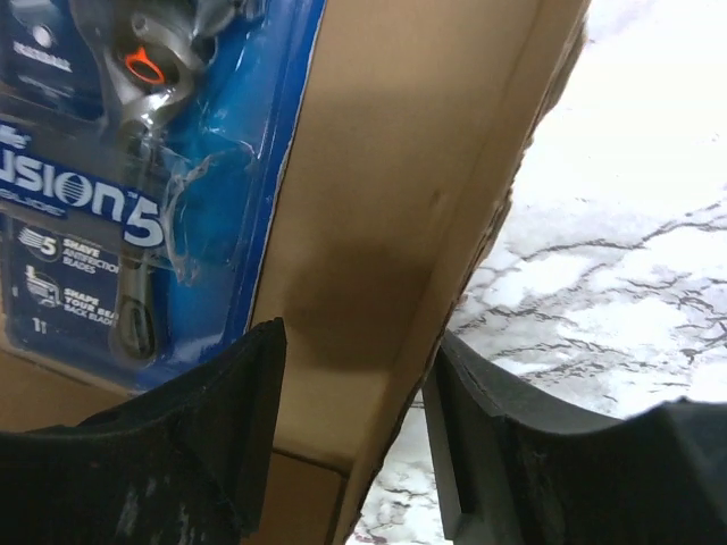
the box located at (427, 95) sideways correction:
1 in right.
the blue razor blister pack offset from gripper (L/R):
2 in left.
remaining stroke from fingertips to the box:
2 in.
